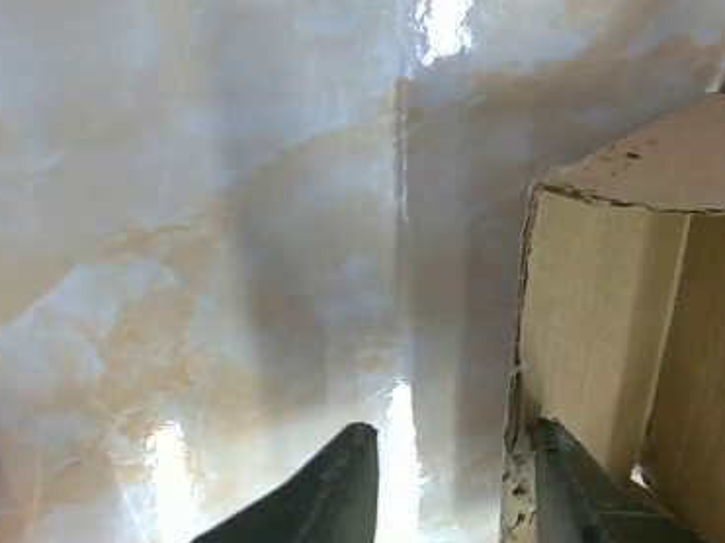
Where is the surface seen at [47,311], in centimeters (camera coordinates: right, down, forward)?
(-5.1, 0.7, 13.1)

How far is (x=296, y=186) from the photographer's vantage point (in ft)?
0.436

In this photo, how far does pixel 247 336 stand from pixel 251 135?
38 millimetres

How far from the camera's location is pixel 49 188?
0.122m

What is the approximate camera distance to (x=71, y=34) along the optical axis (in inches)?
4.45

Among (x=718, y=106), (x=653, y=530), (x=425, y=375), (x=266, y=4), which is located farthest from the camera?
(x=425, y=375)

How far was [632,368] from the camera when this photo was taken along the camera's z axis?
16.0 centimetres

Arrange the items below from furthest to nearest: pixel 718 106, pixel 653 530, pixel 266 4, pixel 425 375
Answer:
pixel 425 375 > pixel 718 106 > pixel 266 4 > pixel 653 530

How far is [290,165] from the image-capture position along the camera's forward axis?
13.1 centimetres

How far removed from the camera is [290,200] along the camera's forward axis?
13.4cm

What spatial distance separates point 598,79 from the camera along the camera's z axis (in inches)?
5.49

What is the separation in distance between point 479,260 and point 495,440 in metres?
0.051

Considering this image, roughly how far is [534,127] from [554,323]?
0.037m

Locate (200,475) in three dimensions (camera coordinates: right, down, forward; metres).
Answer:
(-0.033, 0.042, 0.157)

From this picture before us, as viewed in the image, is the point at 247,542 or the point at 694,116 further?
the point at 694,116

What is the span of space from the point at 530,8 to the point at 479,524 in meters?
0.127

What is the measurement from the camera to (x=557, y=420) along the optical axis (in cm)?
14.4

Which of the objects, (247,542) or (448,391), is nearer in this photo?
(247,542)

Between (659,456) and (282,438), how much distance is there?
3.56 inches

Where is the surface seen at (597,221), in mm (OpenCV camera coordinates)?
(40, -8, 127)

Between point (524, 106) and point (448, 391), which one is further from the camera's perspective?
point (448, 391)

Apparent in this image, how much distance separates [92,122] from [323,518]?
2.66 inches

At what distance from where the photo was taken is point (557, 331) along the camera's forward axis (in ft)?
0.434
